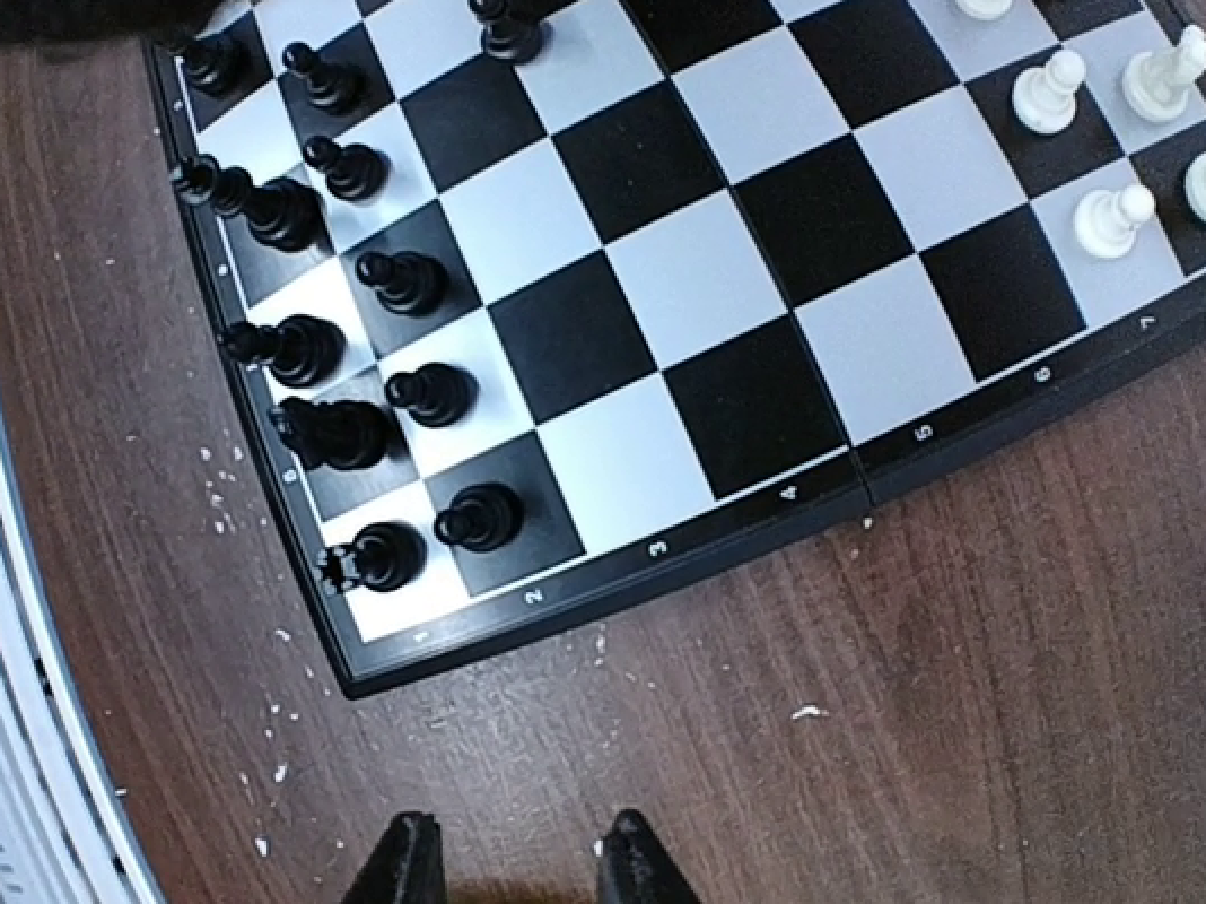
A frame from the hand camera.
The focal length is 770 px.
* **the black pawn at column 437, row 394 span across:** 14 mm
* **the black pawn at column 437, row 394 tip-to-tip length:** 20 mm
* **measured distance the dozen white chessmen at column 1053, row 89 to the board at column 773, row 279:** 79 mm
